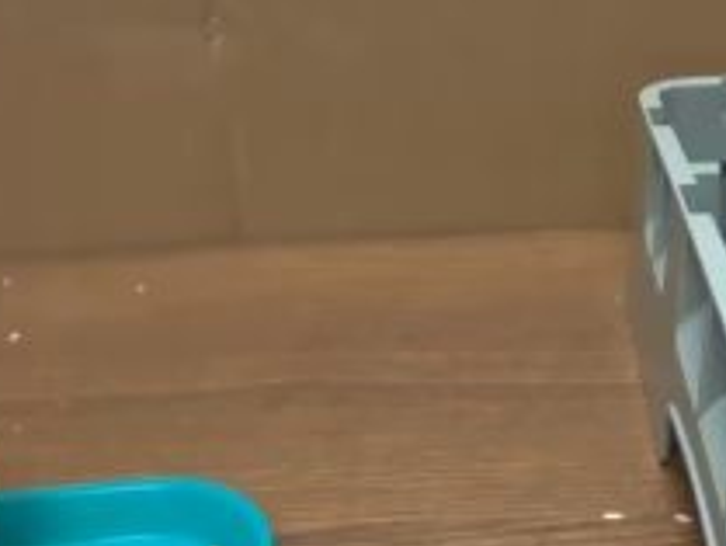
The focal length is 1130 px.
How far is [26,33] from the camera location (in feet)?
2.00

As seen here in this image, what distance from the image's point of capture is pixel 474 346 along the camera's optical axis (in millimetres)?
517

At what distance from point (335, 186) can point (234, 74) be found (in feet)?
0.26

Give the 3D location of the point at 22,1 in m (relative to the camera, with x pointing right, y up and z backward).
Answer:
(-0.173, 0.140, -0.603)

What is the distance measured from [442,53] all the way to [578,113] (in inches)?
3.12

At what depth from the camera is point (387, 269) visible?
1.974ft

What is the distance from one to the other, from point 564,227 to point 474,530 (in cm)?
26.7

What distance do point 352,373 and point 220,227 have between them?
17.5cm

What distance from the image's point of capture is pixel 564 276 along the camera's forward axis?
57.6cm

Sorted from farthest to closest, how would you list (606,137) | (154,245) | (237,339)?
(154,245), (606,137), (237,339)

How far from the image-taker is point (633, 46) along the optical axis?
0.58 meters

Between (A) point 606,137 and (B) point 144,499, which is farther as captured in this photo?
(A) point 606,137

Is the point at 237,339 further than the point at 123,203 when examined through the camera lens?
No

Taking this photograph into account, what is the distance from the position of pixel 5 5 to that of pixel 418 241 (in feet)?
0.81

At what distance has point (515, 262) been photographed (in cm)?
59.5

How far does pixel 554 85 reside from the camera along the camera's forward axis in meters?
0.59

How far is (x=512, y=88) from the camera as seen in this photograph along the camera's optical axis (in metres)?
0.60

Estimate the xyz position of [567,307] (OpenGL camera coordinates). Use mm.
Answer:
(101, -17, -543)

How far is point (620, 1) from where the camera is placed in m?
0.57

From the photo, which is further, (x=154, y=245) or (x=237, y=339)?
(x=154, y=245)

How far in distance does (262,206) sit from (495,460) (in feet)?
0.84

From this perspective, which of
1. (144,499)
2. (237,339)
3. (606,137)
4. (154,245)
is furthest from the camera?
(154,245)

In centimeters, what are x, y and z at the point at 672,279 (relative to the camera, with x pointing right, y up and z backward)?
(11.4, -0.2, -40.5)
